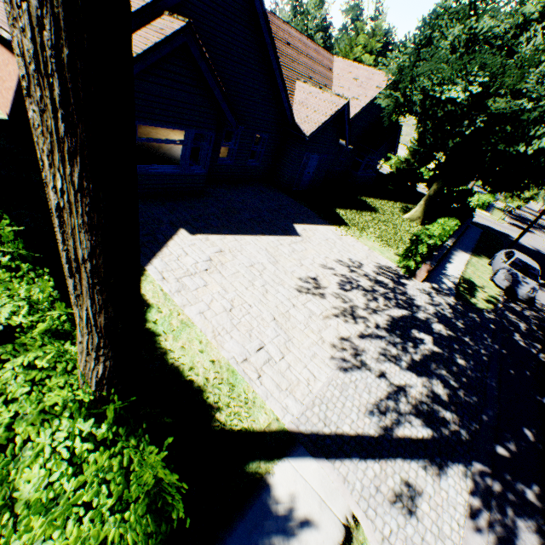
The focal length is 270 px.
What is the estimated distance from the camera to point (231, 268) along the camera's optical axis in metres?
8.36

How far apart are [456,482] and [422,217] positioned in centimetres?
1846

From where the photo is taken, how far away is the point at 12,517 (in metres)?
1.80

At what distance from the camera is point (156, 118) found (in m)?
8.71

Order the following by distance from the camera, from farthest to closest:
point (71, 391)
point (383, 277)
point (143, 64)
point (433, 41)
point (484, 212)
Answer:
point (484, 212), point (433, 41), point (383, 277), point (143, 64), point (71, 391)

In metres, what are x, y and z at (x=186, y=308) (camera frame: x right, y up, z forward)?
(-2.05, -0.87, 6.52)

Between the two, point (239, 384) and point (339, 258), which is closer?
point (239, 384)

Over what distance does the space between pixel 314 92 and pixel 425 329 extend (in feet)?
45.2

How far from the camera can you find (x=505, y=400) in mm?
7660

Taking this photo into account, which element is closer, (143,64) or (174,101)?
(143,64)

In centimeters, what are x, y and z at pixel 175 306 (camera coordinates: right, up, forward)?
(-229, -80, 647)

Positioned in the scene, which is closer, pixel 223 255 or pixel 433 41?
pixel 223 255

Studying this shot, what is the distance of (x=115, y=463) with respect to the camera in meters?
2.24

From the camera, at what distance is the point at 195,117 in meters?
9.62

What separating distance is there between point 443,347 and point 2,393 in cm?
1043

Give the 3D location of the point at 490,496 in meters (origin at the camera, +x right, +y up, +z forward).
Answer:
(4.20, -4.32, 5.27)

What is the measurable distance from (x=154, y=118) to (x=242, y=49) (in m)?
4.94

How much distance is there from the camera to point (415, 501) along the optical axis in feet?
15.5

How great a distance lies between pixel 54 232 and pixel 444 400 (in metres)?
10.8

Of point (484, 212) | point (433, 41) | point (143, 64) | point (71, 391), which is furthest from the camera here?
point (484, 212)

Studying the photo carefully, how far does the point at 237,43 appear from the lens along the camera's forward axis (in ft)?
33.8

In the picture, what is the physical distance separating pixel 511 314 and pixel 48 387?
1668 centimetres

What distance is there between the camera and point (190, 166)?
38.4 ft
